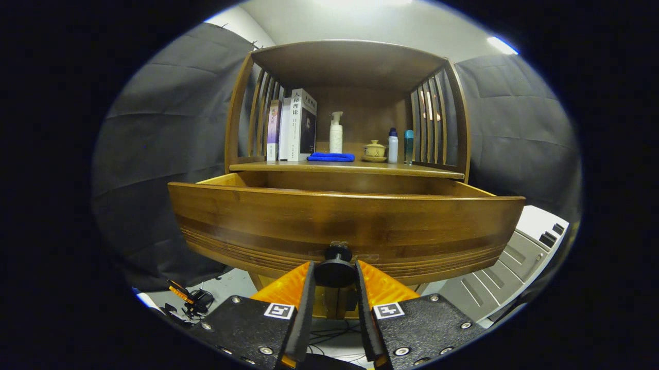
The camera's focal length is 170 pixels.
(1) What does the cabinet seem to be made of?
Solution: Wood
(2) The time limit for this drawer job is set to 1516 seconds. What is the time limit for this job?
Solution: The time limit for this job is 1516 seconds.
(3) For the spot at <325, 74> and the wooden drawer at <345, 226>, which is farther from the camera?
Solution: The spot at <325, 74>, by depth.
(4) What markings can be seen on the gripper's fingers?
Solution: There are black-and-white square markers on the gripper's fingers.
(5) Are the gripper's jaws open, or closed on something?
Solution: Closed on the dark knob
